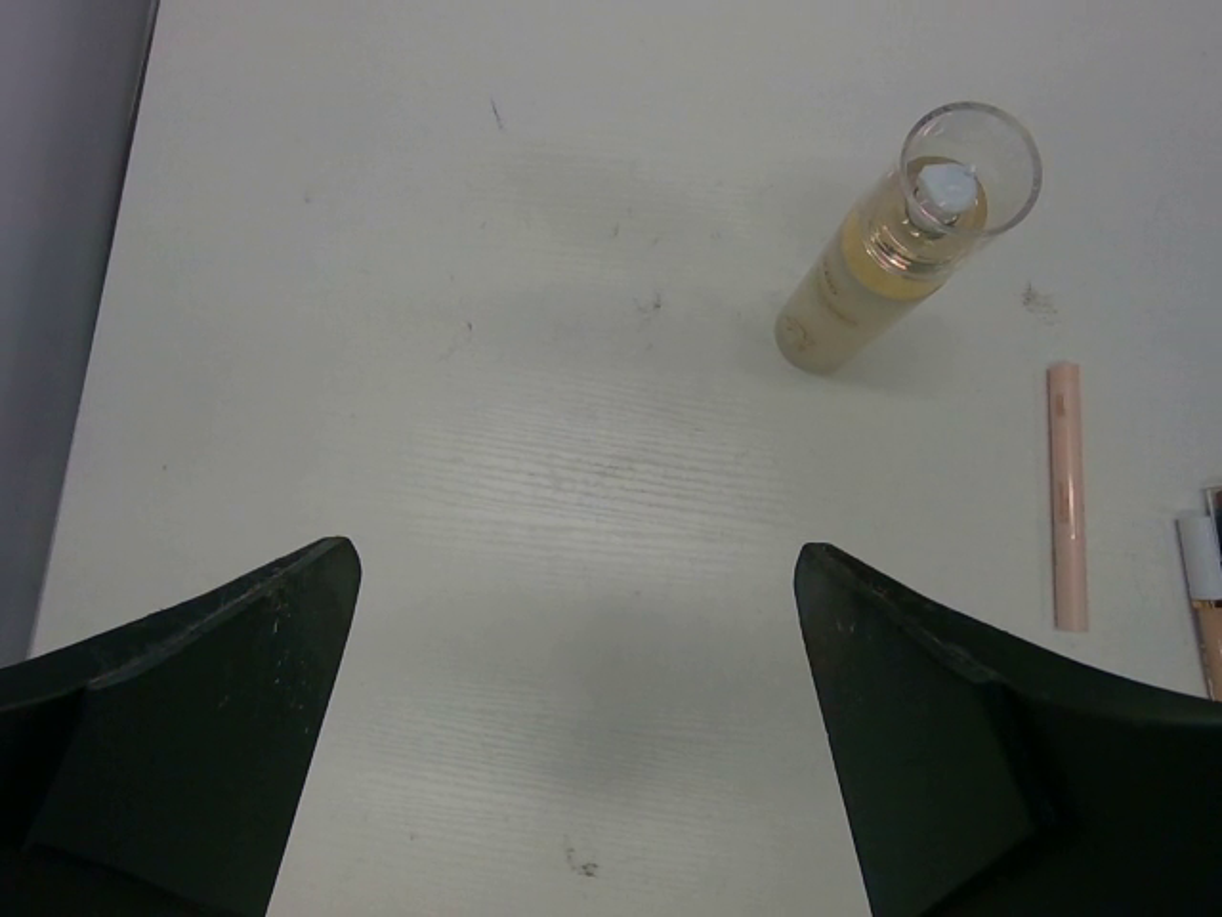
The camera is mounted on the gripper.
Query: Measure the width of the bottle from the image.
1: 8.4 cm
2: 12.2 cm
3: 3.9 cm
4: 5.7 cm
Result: 3
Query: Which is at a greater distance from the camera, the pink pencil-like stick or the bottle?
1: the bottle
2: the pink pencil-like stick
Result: 2
